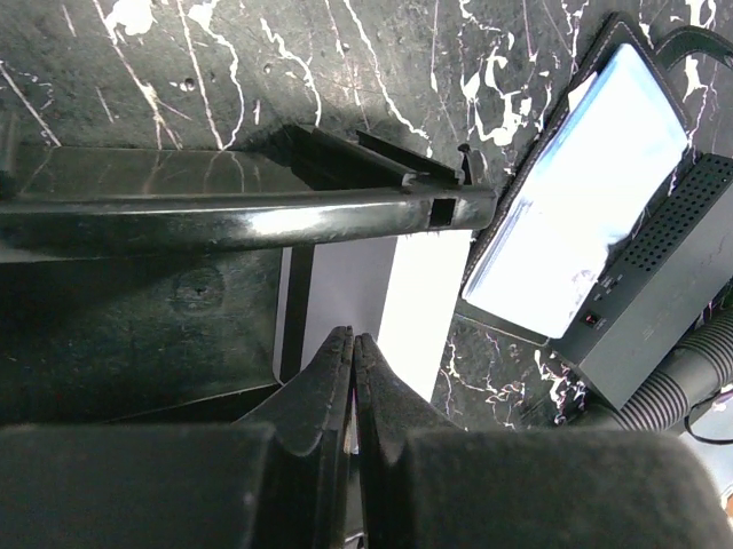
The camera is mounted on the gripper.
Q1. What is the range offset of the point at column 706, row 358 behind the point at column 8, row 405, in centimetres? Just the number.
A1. 23.5

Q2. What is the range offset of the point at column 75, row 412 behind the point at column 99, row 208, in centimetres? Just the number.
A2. 9.9

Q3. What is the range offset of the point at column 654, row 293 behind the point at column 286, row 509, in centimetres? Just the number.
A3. 26.5

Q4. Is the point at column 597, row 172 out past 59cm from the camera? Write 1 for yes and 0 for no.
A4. 0

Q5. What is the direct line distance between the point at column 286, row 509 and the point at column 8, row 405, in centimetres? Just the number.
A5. 16.0

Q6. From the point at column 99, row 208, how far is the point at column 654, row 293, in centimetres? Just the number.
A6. 32.3

